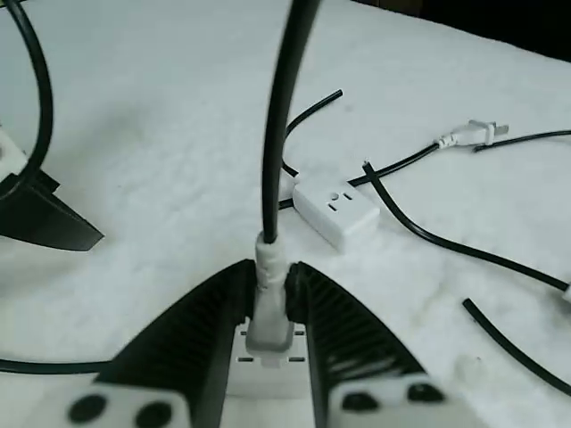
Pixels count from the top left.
[request] Where along the depth axis is the outlet socket @ (x=268, y=375), counting from the camera?
A. 18.0 cm B. 8.7 cm C. 4.2 cm D. 37.3 cm
[reply] A
[request] Quick one: the spot at (x=215, y=205) or the spot at (x=352, y=305), which is farther out from the camera?
A. the spot at (x=215, y=205) B. the spot at (x=352, y=305)
[reply] A
[request] how far the white two-prong plug @ (x=268, y=314) from the outlet socket @ (x=268, y=375)
A. 6.8 cm B. 2.2 cm C. 3.9 cm D. 1.3 cm
[reply] A
[request] How far does the camera sit from the white two-prong plug @ (x=268, y=314)?
A. 12.6 cm B. 27.6 cm
[reply] A
[request] From where this photo was taken, how far away is the spot at (x=134, y=157)?
A. 58.6 cm B. 29.0 cm
[reply] B
[request] Not the pixel distance, the real one: how far is the spot at (x=57, y=316) from the spot at (x=352, y=305)?
A. 17.3 cm B. 26.0 cm C. 39.0 cm
[reply] A
